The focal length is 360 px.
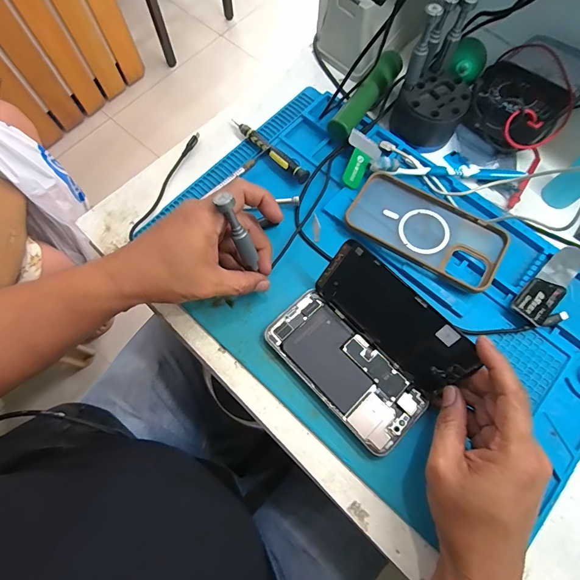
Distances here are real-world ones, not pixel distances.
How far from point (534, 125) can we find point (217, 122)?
1.211ft

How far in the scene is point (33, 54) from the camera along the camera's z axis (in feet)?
3.811

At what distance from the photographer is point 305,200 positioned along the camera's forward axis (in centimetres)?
41.6

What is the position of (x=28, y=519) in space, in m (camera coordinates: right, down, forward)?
(-0.180, 0.158, 0.245)

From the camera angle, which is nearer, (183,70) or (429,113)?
(429,113)

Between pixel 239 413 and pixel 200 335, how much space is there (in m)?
0.112

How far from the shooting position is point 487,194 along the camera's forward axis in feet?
1.408

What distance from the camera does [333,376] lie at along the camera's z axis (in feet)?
1.129

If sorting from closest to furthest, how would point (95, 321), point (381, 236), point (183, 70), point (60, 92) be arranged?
point (95, 321) → point (381, 236) → point (60, 92) → point (183, 70)

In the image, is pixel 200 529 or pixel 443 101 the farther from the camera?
pixel 443 101

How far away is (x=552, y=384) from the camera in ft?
1.146

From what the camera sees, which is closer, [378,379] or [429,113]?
[378,379]

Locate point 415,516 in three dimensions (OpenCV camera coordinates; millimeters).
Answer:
(109, 196, 309)

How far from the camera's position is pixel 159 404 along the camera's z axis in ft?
1.681

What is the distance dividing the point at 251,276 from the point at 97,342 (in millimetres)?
965

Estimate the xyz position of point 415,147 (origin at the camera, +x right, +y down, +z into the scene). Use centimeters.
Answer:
(15.6, -17.7, 44.3)

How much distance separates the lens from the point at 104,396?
50.6 cm

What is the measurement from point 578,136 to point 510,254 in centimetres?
22.3

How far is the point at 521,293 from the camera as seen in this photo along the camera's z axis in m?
0.368

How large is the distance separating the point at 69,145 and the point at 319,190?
1.384 m

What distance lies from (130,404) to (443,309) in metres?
0.427

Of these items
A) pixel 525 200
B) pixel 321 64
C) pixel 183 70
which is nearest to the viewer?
pixel 525 200

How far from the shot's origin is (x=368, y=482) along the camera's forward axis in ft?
1.063
